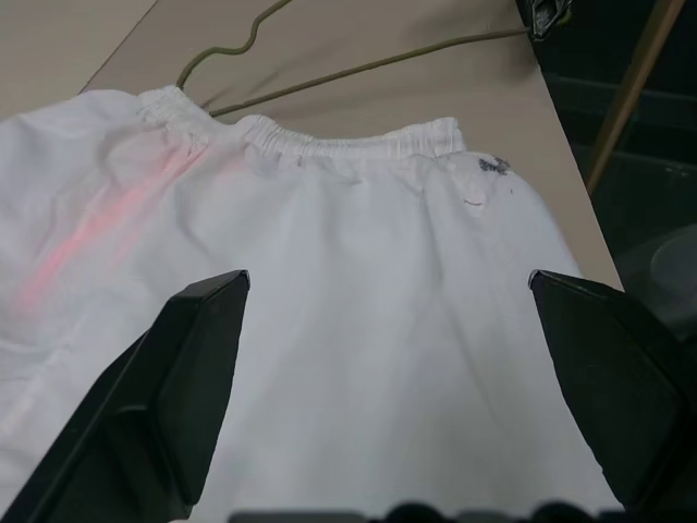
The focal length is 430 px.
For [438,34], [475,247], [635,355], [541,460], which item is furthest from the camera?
[438,34]

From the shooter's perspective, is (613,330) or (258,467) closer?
(613,330)

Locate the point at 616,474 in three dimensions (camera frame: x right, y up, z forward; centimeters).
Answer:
(4.7, -3.6, 7.3)

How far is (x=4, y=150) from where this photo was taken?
26.5cm

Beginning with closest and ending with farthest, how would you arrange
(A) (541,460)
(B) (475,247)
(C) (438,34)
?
(A) (541,460) < (B) (475,247) < (C) (438,34)

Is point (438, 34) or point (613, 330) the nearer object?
point (613, 330)

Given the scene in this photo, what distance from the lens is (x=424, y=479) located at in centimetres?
14.9

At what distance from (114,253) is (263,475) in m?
0.133

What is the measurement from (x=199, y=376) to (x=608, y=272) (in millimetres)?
197

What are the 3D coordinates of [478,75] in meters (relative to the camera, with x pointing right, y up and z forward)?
(0.096, 0.139, 0.309)

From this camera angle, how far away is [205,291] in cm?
8.3

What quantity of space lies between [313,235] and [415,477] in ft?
0.373

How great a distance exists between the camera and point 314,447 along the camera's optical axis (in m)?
0.154

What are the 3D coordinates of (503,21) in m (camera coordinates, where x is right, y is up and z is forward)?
(0.133, 0.208, 0.356)

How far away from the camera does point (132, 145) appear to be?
271 millimetres

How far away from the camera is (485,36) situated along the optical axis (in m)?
0.339

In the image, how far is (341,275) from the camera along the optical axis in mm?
195

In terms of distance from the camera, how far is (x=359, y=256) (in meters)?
0.200

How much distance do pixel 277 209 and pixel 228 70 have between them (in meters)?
0.196

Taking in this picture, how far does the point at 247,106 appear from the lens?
31.1cm

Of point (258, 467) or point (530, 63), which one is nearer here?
point (258, 467)

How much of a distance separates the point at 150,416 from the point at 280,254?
14.6 centimetres

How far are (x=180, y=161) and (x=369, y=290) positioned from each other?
0.146 metres
